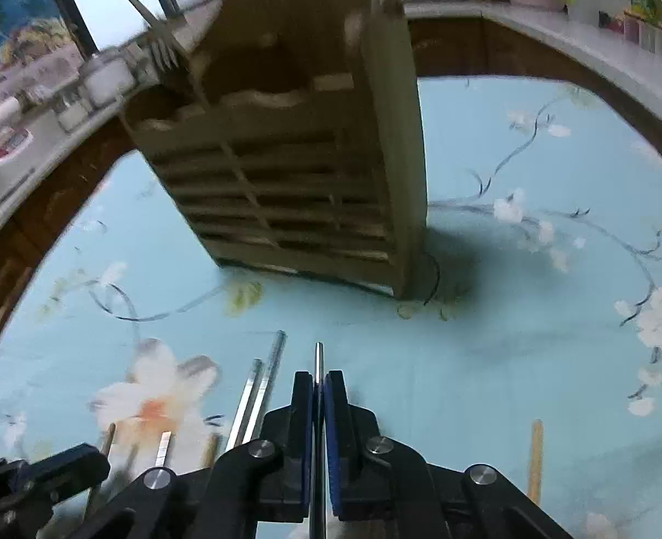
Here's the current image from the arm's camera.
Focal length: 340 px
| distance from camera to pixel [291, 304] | 19.7cm |
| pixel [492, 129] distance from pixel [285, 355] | 28.0cm |
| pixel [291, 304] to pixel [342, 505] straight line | 14.2cm |
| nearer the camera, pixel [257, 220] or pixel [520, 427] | Pixel [520, 427] |
